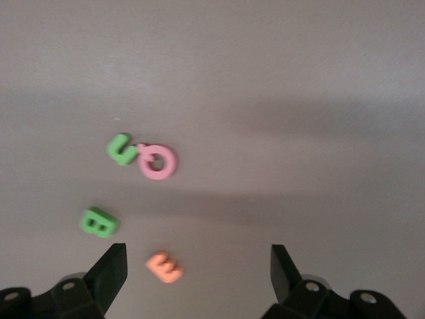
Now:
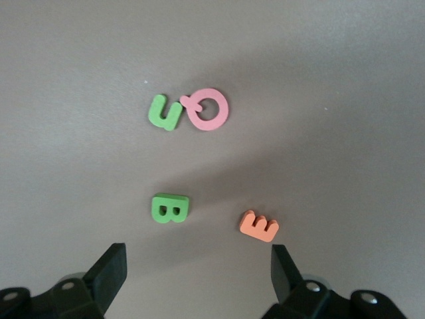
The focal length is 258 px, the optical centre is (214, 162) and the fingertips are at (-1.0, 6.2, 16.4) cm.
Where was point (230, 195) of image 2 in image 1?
[151, 233]
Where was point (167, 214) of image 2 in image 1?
[94, 227]
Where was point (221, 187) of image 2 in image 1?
[146, 224]
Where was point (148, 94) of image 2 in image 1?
[114, 130]
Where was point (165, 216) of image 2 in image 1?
[91, 228]
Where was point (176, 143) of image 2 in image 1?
[122, 176]
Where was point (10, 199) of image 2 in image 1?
out of view
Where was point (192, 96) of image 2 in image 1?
[148, 146]
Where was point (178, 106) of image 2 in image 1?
[133, 150]
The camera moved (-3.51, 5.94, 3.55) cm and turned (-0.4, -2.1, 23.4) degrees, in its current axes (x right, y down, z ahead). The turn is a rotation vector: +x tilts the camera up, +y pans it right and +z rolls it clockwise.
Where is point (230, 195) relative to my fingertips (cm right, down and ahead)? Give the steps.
In image 1: (151, 233)
Lens distortion: small
With the camera's turn undone = (151, 233) rotated by (0.4, 2.1, -23.4) degrees = (193, 248)
Parallax in y = 248 - 195 = 53 px
Pixels from centre = 248 - 162 = 86 px
Depth = (focal length * move down - pixels from centre * move ahead) / parallax = (258 * 5.94 - 86 * 3.55) / 53 = (1532.52 - 305.3) / 53 = 1227.22 / 53 = 23.2 cm
Right of the camera = (x - centre x) * depth / focal length = (230 - 214) * 23.2 / 258 = 1.4 cm
Down from the camera = (y - centre y) * depth / focal length = (195 - 162) * 23.2 / 258 = 3.0 cm
Offset = (right, down, depth) - fingertips = (1.4, 3.0, 23.2) - (-1.0, 6.2, 16.4) = (2.4, -3.2, 6.8) cm
If I closed now, would that point be between the fingertips? no
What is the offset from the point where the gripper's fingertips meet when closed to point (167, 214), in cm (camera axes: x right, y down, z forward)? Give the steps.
In image 1: (94, 227)
Lens distortion: small
With the camera's turn undone = (94, 227) rotated by (0.4, 2.1, -23.4) degrees = (140, 264)
Parallax in y = 264 - 214 = 50 px
Pixels from centre = 264 - 162 = 102 px
Depth = (focal length * move down - pixels from centre * move ahead) / parallax = (258 * 5.94 - 102 * 3.55) / 50 = (1532.52 - 362.1) / 50 = 1170.42 / 50 = 23.4 cm
Right of the camera = (x - centre x) * depth / focal length = (167 - 214) * 23.4 / 258 = -4.3 cm
Down from the camera = (y - centre y) * depth / focal length = (214 - 162) * 23.4 / 258 = 4.7 cm
Offset = (right, down, depth) - fingertips = (-4.3, 4.7, 23.4) - (-1.0, 6.2, 16.4) = (-3.3, -1.5, 7.0) cm
If I closed now, would that point be between the fingertips? no
